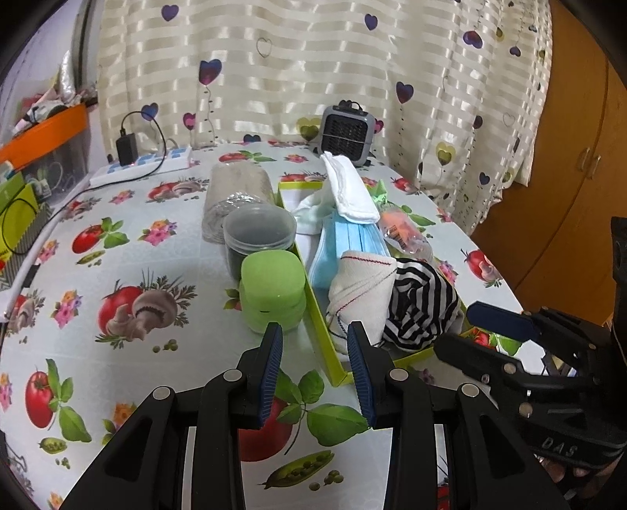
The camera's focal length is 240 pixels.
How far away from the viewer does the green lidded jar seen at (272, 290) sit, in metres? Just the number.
0.169
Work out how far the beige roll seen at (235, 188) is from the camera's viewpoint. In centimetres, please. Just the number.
25.2
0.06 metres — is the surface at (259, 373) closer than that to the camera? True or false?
false
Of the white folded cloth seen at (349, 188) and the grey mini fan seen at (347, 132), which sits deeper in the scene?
grey mini fan
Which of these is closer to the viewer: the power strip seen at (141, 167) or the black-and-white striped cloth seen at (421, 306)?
black-and-white striped cloth
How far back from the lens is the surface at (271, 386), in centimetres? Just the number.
8.5
